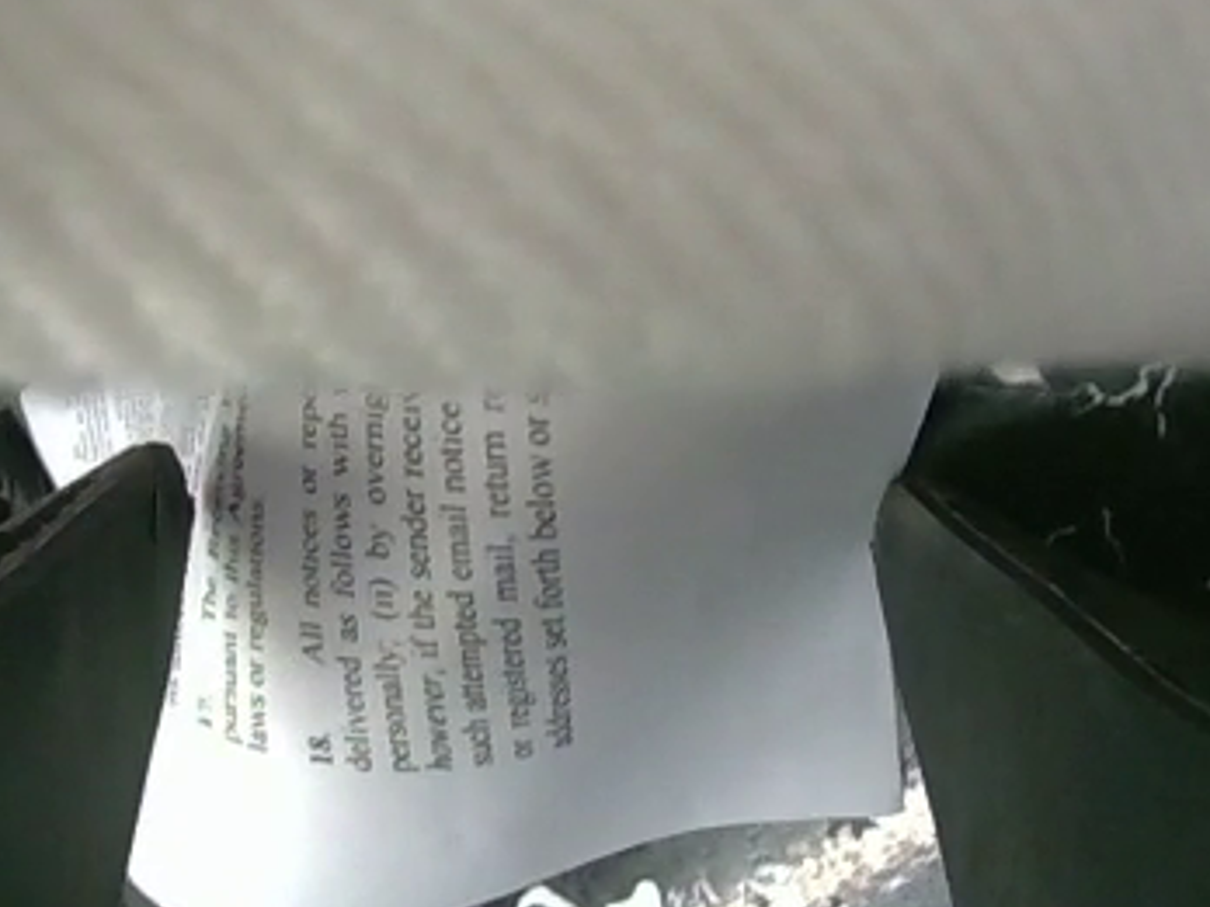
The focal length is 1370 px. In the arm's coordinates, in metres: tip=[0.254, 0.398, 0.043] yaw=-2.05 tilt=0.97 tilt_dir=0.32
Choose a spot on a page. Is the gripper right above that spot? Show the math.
Page: pixel (509, 641)
Going straight down, the gripper lands at: (519, 504)
Error right in the picture ≈ -0.002 m
Error up in the picture ≈ -0.018 m
Picture right, in the arm's axes = (cos(yaw), sin(yaw)) = (cos(-2.05), sin(-2.05)) = (-0.461, -0.887)
Picture up, in the arm's axes = (-sin(yaw), cos(yaw)) = (0.887, -0.461)
Move = error right × picture right + error up × picture up = -0.002 × (-0.461, -0.887) + (-0.018) × (0.887, -0.461) = (-0.015, 0.010) m
Goal = tip + move = (0.254, 0.398) + (-0.015, 0.010) = (0.239, 0.408) m
Distance to move = √((-0.015)² + 0.010²) = 0.018 m
Lined up (within 0.02 m)? 0.018 < 0.02, so yes
